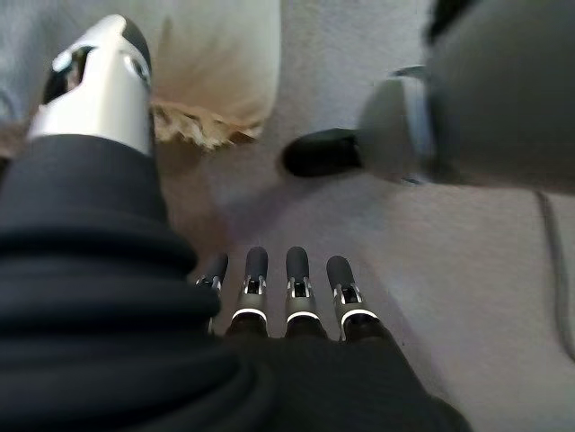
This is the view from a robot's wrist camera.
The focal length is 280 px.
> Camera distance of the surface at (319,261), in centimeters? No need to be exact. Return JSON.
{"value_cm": 47}
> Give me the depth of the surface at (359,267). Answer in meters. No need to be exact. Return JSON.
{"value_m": 0.47}
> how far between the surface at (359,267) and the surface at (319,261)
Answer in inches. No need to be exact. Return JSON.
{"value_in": 3}
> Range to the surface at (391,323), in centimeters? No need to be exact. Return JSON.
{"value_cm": 48}
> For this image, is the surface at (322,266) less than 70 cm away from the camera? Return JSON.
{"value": true}
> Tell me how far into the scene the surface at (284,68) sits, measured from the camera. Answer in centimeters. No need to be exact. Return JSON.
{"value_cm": 45}
